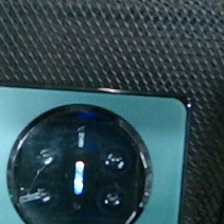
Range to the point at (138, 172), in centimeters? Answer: 13.6 centimeters
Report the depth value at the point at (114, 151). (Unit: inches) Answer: 5.3 inches
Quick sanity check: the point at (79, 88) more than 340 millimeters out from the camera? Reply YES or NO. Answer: NO
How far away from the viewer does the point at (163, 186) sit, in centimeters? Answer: 13.8 centimeters
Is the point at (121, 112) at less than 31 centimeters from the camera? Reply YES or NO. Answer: YES
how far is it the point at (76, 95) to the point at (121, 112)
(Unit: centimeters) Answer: 1.6 centimeters
